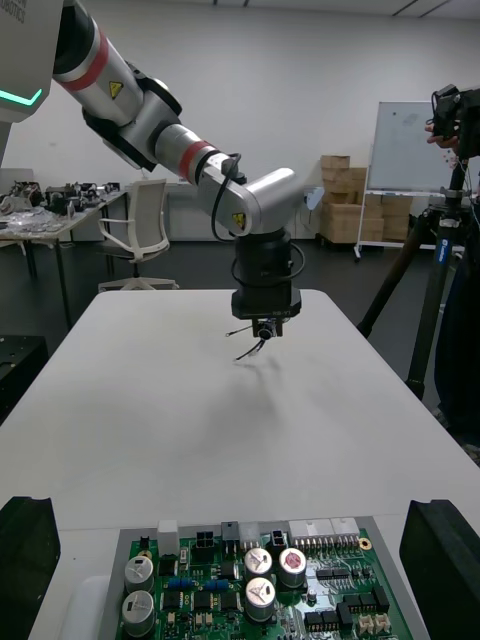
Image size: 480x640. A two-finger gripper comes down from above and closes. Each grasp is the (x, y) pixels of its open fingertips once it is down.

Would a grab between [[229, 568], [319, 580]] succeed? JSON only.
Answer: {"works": true}

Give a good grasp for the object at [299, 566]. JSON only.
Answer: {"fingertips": [[225, 616], [317, 558]]}

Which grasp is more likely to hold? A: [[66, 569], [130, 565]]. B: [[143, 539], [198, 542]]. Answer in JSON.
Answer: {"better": "B", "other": "misses"}

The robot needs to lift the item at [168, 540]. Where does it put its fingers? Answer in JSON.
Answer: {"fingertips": [[151, 564], [183, 527]]}

